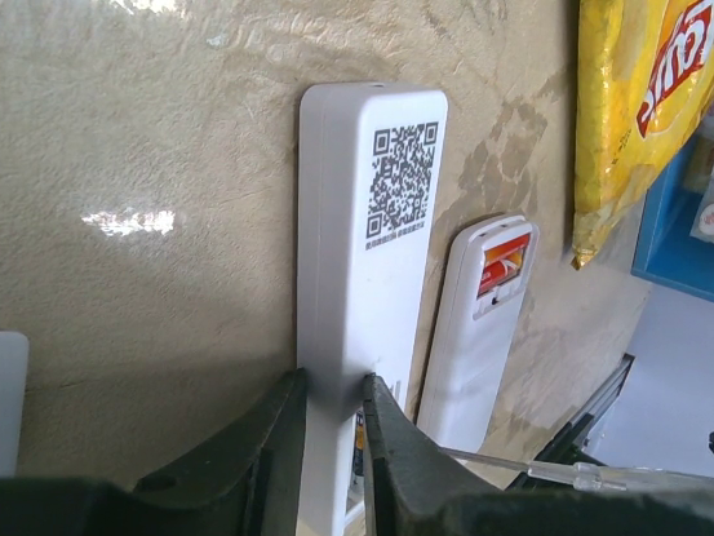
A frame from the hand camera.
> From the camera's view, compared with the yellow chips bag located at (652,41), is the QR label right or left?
left
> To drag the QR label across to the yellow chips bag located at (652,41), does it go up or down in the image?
up
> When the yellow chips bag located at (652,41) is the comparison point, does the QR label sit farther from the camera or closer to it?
closer
